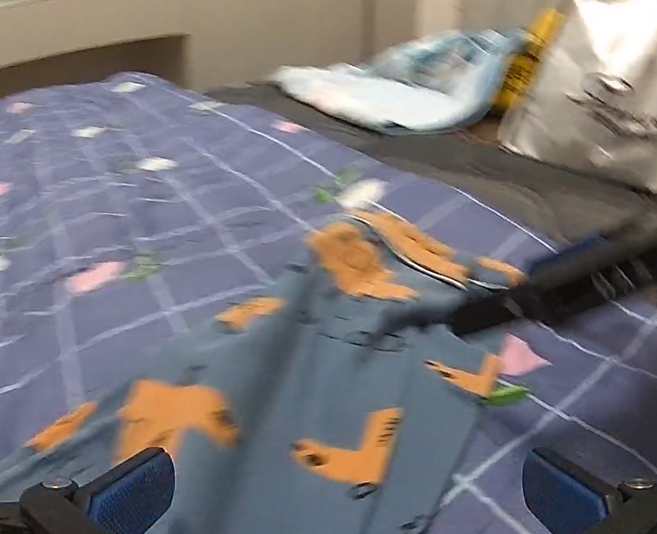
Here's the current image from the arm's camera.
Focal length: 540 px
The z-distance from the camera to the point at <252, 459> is 21.2 cm.
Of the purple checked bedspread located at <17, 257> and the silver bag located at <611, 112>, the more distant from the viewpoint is the silver bag.
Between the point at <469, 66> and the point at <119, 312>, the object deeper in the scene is the point at <469, 66>.
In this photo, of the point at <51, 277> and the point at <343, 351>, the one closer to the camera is the point at <343, 351>.
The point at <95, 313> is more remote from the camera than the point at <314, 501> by 12.4 cm.
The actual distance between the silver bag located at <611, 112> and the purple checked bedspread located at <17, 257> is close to 73.7 cm.
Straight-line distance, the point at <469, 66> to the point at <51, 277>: 97.0 cm.
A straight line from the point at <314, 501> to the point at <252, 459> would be 3.1 cm long.
